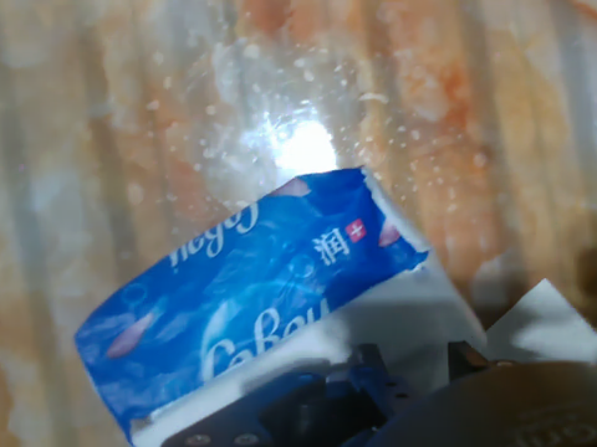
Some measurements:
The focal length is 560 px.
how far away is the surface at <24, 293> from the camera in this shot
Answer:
Approx. 277 millimeters
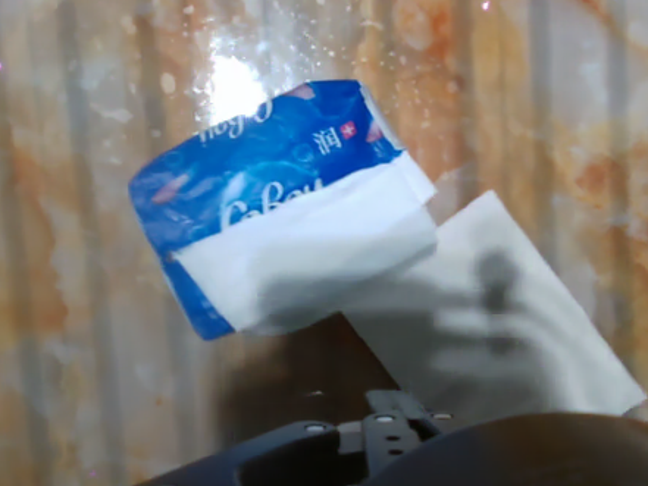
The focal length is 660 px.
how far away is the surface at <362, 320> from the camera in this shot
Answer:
Approx. 405 millimeters
